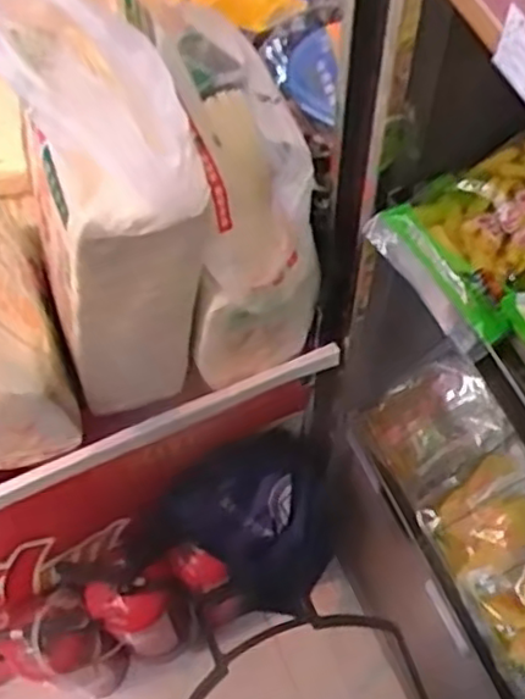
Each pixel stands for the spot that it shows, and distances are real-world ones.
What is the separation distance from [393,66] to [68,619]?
94.9 centimetres

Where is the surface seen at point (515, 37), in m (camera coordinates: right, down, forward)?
(0.139, -0.171, 0.426)

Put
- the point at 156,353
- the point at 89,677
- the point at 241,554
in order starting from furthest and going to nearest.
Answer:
1. the point at 89,677
2. the point at 241,554
3. the point at 156,353

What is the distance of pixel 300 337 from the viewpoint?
91.0 cm

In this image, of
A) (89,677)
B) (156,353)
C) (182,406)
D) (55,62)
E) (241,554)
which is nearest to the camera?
(55,62)

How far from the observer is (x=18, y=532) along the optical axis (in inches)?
39.37

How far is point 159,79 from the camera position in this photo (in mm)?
710

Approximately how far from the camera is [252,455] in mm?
1111

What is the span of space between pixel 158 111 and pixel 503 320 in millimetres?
315

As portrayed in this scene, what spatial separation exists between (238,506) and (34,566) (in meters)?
0.32

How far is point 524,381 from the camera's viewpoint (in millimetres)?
576

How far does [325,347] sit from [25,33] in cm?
45.2

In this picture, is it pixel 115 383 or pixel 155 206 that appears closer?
pixel 155 206

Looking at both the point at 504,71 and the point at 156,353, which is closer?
the point at 504,71

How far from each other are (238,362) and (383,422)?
0.26 meters

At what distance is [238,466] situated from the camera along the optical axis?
1104 mm

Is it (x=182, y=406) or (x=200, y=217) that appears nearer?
(x=200, y=217)

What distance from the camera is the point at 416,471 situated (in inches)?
40.35

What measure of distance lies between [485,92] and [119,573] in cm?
92.4

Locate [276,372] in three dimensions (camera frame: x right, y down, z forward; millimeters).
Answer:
(17, 28, 924)

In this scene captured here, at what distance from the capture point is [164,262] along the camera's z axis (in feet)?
2.21

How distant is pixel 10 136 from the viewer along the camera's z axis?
3.429 feet

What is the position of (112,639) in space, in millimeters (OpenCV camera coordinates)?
(-256, 498, 1298)
